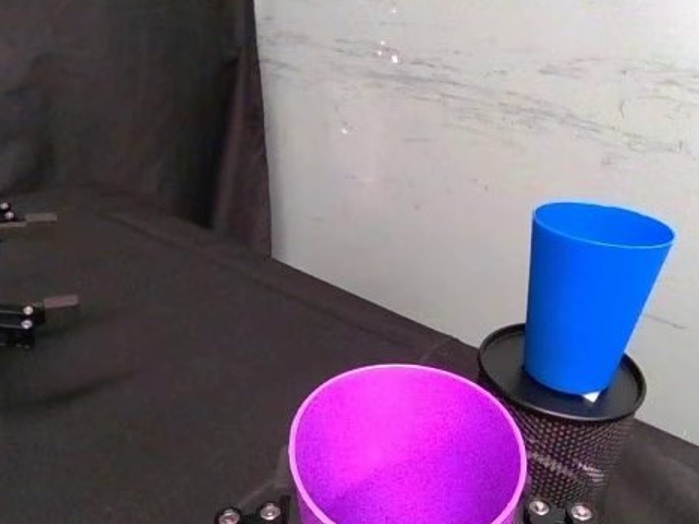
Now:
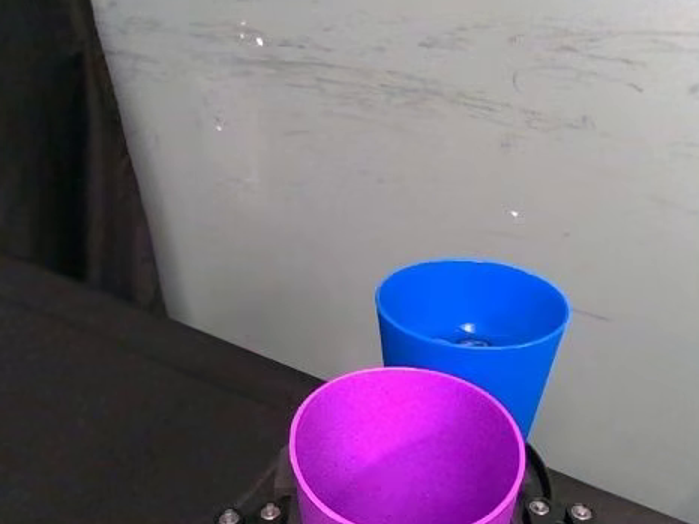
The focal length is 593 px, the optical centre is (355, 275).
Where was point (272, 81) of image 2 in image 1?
[401, 94]
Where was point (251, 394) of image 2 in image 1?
[375, 330]
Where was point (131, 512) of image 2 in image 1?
[286, 392]
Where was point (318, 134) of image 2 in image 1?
[436, 142]
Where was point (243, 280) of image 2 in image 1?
[344, 269]
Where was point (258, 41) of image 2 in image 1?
[393, 58]
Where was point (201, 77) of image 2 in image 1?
[337, 86]
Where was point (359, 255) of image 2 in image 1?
[456, 254]
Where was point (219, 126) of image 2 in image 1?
[346, 130]
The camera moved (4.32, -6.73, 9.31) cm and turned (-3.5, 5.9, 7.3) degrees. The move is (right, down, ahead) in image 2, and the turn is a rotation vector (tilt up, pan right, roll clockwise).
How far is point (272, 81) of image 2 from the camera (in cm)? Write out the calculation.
In image 1: (401, 94)
Lens distortion: small
With the camera's turn undone = (401, 94) rotated by (3.5, -5.9, -7.3) degrees = (314, 53)
Disparity in x = 314 - 272 = 42 px
Pixels from centre = 314 - 355 = -41 px
Depth = (focal length * move right - pixels from centre * move ahead) / disparity = (593 * 4.32 - (-41) * 9.31) / 42 = (2561.76 - (-381.71)) / 42 = 2943.47 / 42 = 70.1 cm
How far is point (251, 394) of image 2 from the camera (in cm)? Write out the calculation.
In image 1: (375, 330)
Lens distortion: small
With the camera's turn undone = (375, 330) rotated by (3.5, -5.9, -7.3) degrees = (319, 295)
Disparity in y = 295 - 394 = -99 px
Pixels from centre = 295 - 275 = 20 px
Depth = (focal length * move down - pixels from centre * move ahead) / disparity = (593 * (-6.73) - 20 * 9.31) / (-99) = (-3990.89 - 186.2) / (-99) = -4177.09 / (-99) = 42.2 cm
